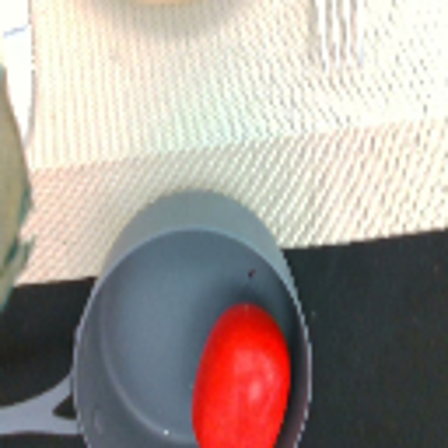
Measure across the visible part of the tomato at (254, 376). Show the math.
Real size: about 4.6 cm
Edges: (197, 376), (288, 376)
Size in pixels = 288 - 197 = 91 px
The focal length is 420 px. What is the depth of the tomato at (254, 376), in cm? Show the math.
Depth = focal length * real size / size in pixels = 420 * 4.6 / 91 = 21.2 cm
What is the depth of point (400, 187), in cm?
21.2
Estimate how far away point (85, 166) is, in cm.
21.6
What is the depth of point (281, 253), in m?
0.211
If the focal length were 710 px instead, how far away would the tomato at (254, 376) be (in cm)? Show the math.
Depth = focal length * real size / size in pixels = 710 * 4.6 / 91 = 35.9 cm
